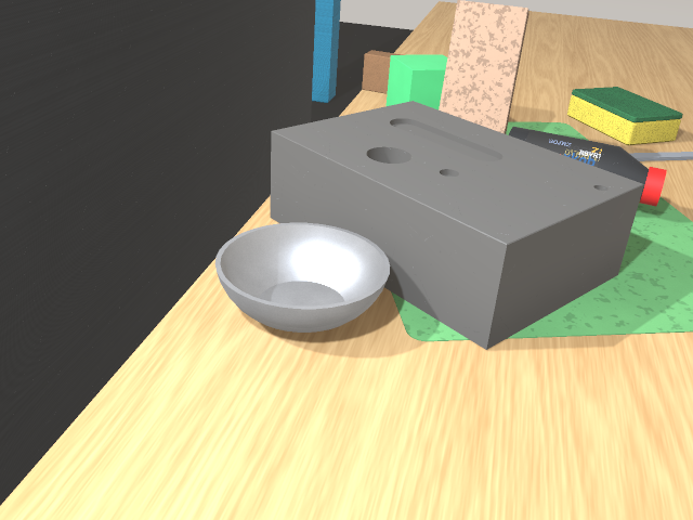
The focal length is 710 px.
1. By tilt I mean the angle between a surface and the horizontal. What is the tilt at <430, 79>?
90 deg
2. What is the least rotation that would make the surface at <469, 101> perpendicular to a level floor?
17 deg
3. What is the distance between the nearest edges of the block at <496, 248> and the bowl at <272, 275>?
0.8 cm
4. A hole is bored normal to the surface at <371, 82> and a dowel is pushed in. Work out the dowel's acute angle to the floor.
0 deg
